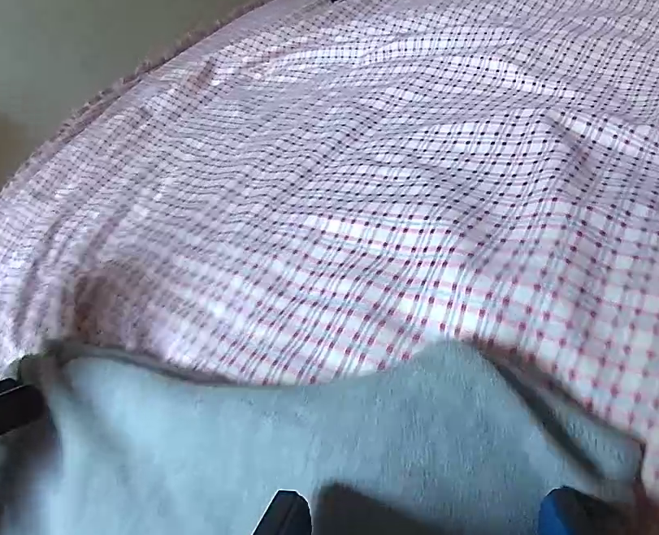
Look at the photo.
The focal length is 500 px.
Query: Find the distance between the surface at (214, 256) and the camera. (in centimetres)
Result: approx. 23 centimeters
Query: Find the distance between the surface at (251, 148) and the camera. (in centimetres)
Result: approx. 29 centimeters
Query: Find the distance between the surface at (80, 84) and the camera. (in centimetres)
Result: approx. 138 centimeters
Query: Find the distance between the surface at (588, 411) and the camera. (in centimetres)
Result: approx. 11 centimeters
